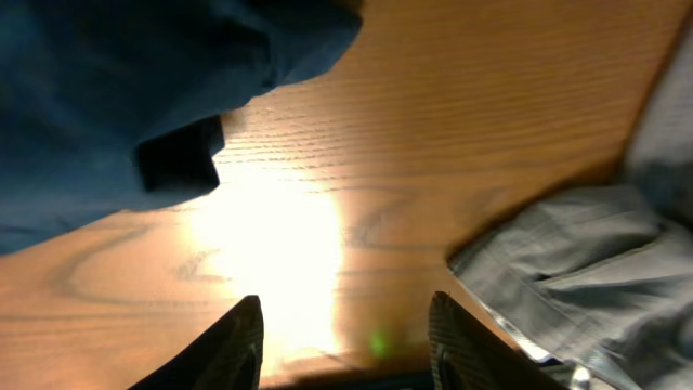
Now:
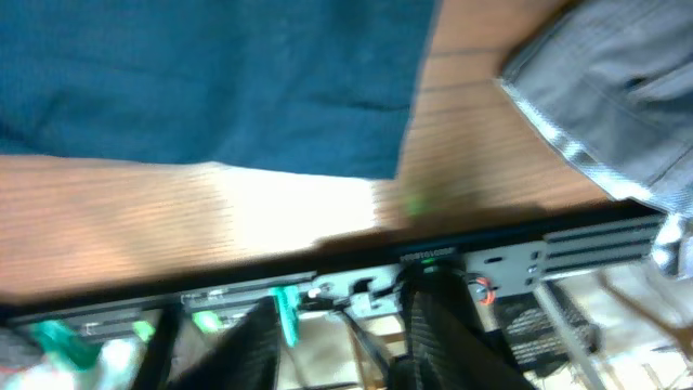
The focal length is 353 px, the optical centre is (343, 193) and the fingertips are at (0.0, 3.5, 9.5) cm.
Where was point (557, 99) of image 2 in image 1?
[487, 288]
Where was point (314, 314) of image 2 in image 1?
out of view
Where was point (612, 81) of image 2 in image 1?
[528, 274]
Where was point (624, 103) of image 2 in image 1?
[537, 289]
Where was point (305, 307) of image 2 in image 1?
out of view
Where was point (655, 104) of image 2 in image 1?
[559, 294]
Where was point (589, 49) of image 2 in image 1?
[509, 255]
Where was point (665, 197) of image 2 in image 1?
[570, 358]
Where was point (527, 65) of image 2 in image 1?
[466, 265]
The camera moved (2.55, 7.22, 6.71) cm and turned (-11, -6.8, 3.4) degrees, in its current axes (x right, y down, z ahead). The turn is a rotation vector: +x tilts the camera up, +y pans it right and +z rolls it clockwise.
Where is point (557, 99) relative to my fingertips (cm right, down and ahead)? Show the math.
In image 1: (487, 288)
Lens distortion: small
With the camera's turn undone = (487, 288) rotated by (11, 6.8, -3.4) degrees = (537, 211)
Parallax in y = 211 - 99 = 112 px
Pixels from centre = 211 - 193 = 18 px
Depth = (focal length · move down - pixels from centre · move ahead) / parallax = (353 · 7.22 - 18 · 6.71) / 112 = (2548.66 - 120.78) / 112 = 2427.88 / 112 = 21.7 cm
Right of the camera ≈ 13.3 cm
Down from the camera ≈ -5.9 cm
From the fingertips = (right, down, depth) - fingertips = (13.3, -5.9, 21.7) - (0.0, 3.5, 9.5) = (13.3, -9.4, 12.2) cm
Would the fingertips close on that exact spot? no
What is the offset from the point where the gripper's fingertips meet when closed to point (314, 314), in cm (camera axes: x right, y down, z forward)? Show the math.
In image 1: out of view, so can't triangulate
Depth ≈ 33.5 cm
Right of the camera = (x - centre x) · depth / focal length = (314 - 343) · 33.5 / 353 = -2.8 cm
Down from the camera = (y - centre y) · depth / focal length = (314 - 193) · 33.5 / 353 = 11.5 cm
From the fingertips = (right, down, depth) - fingertips = (-2.8, 11.5, 33.5) - (0.0, 3.5, 9.5) = (-2.8, 8.0, 24.0) cm
Would the fingertips close on that exact spot? no
